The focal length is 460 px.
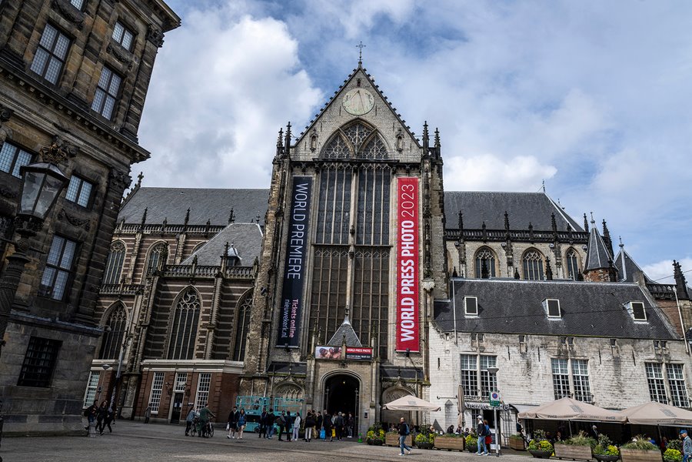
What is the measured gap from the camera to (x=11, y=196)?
14398mm

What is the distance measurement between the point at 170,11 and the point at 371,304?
19669mm

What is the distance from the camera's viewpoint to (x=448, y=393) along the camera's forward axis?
2572cm

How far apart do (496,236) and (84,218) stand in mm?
35053

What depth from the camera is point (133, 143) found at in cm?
1822

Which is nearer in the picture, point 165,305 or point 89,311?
point 89,311

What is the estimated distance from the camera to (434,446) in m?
20.6

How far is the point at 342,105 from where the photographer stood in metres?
34.9

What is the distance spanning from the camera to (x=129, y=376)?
31969mm

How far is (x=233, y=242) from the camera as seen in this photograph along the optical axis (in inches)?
1533

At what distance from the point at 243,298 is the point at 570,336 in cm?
2187

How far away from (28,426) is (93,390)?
77.9ft

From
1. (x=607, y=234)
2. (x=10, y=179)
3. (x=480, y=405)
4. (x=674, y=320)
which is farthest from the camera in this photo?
(x=607, y=234)

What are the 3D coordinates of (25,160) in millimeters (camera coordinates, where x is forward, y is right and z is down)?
(15023, -10400, -2285)

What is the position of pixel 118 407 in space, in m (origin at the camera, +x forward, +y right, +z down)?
(32.28, -15.86, 12.31)

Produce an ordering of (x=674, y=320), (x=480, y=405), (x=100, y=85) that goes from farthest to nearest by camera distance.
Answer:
(x=674, y=320) → (x=480, y=405) → (x=100, y=85)

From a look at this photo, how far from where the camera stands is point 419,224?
102 ft

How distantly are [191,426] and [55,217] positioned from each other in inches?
447

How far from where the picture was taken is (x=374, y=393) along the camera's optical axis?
26000 mm

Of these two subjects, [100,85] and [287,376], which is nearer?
[100,85]

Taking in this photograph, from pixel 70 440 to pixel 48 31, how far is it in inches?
530

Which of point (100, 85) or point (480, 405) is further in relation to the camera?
point (480, 405)

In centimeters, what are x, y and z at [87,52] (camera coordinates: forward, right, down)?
(1706, -954, -657)
